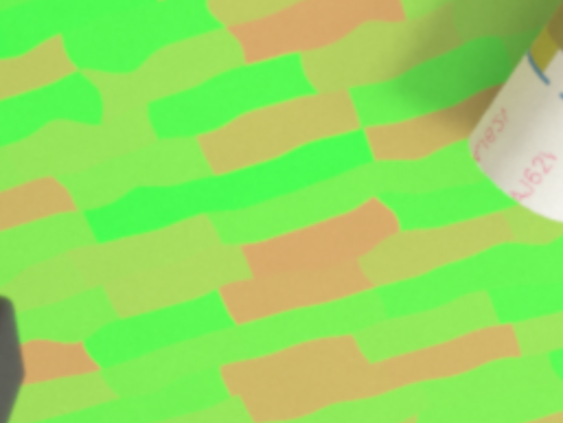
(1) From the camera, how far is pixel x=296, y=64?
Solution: 22.8 cm
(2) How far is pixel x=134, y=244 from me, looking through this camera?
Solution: 25.2 cm
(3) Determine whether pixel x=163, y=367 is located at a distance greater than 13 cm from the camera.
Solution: yep
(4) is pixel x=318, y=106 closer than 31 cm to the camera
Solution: yep
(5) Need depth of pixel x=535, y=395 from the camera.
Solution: 26.7 cm
